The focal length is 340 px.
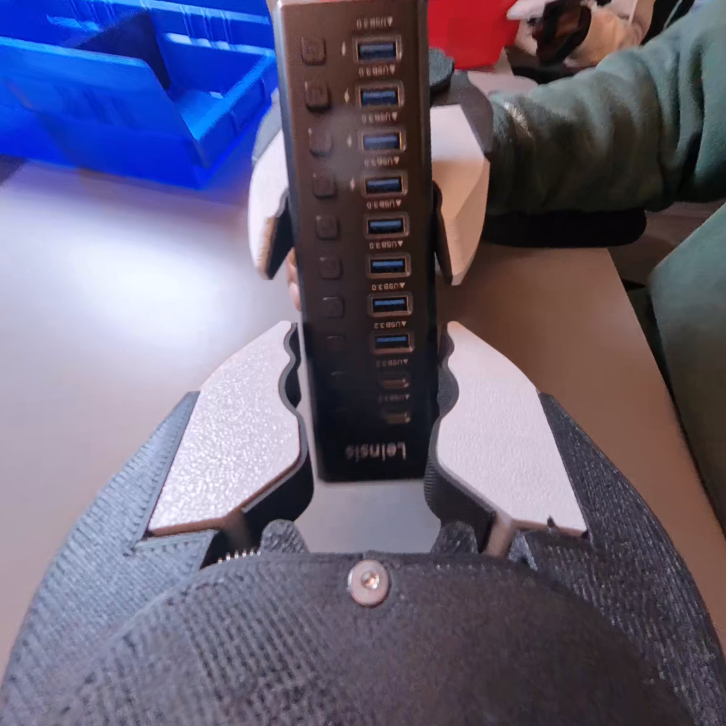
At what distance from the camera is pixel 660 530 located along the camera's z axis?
0.061 metres

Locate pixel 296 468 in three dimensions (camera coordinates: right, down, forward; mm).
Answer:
(-14, 22, 72)

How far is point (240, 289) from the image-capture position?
0.873 ft

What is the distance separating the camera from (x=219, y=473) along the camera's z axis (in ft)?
0.234

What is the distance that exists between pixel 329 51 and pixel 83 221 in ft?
1.002

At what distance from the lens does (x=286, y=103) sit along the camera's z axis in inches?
4.18

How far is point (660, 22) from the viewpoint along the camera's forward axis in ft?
2.545

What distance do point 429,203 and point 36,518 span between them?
24.3cm

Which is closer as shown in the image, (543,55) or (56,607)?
(56,607)

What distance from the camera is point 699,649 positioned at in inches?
1.87

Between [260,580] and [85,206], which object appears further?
[85,206]

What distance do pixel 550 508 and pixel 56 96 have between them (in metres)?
0.418

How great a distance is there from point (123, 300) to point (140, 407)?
9.4cm

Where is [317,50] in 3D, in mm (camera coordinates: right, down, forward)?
(-14, -96, 101)

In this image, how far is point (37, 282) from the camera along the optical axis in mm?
262

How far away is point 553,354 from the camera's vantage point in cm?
24.6

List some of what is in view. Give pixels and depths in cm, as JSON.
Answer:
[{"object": "USB hub", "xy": [360, 227], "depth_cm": 11.3}, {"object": "pale table", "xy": [95, 294], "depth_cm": 25.8}, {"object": "blue bin", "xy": [95, 87], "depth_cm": 25.2}]

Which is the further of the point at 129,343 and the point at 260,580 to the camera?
the point at 129,343
